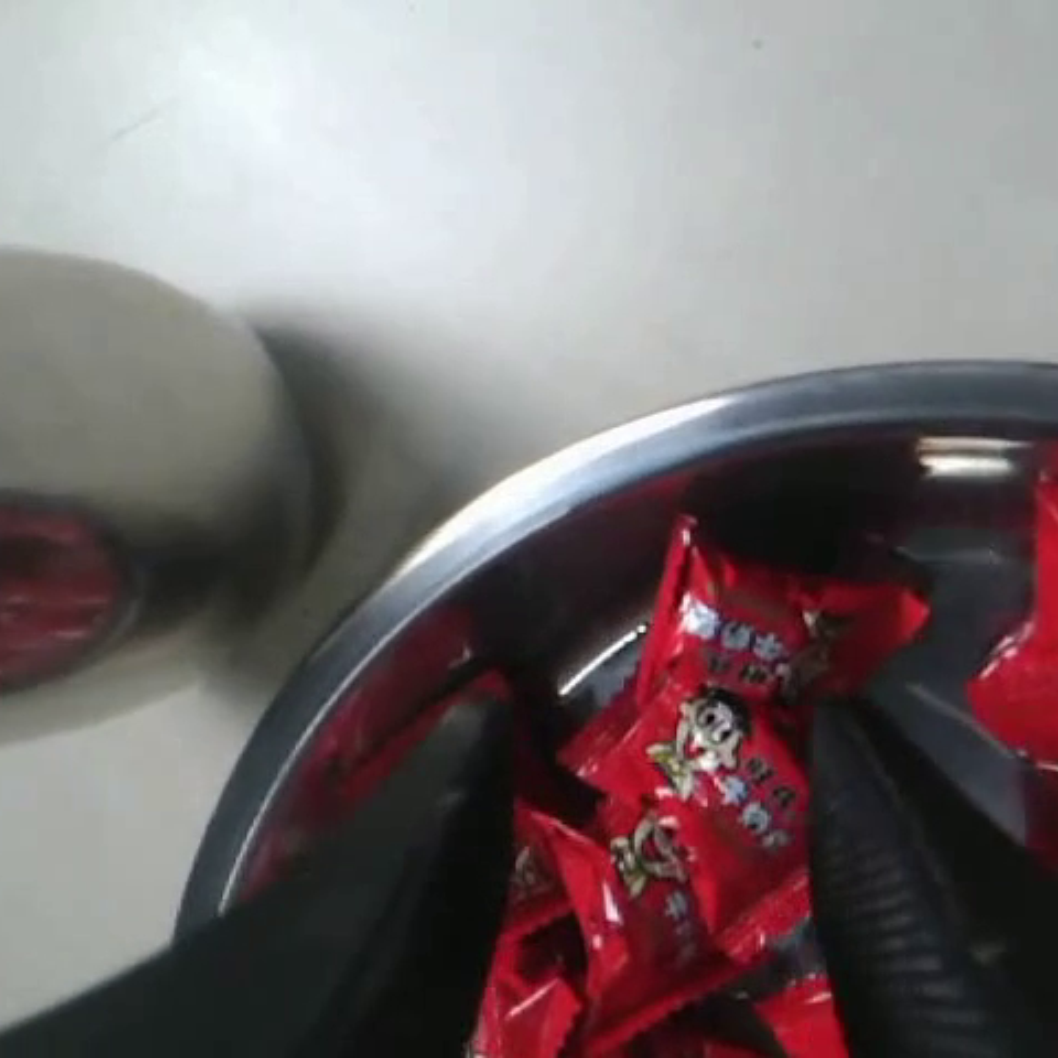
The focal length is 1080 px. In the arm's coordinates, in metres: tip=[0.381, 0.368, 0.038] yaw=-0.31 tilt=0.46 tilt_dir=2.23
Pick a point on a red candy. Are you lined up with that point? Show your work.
Red candy: at (708, 799)
Where the gripper would land: (753, 690)
Gap right in the image ≈ -0.005 m
Gap up in the image ≈ -0.016 m
Image right, in the arm's axes = (cos(yaw), sin(yaw)) = (cos(-0.31), sin(-0.31)) = (0.952, -0.305)
Image up, in the arm's axes = (-sin(yaw), cos(yaw)) = (0.305, 0.952)
Move = gap right * image right + gap up * image up = -0.005 * (0.952, -0.305) + (-0.016) * (0.305, 0.952) = (-0.010, -0.014) m
New position = tip + move = (0.381, 0.368) + (-0.010, -0.014) = (0.371, 0.354) m
Distance to move = sqrt((-0.010)^2 + (-0.014)^2) = 0.017 m
Lined up (within 0.02 m)? 0.017 < 0.02, so yes
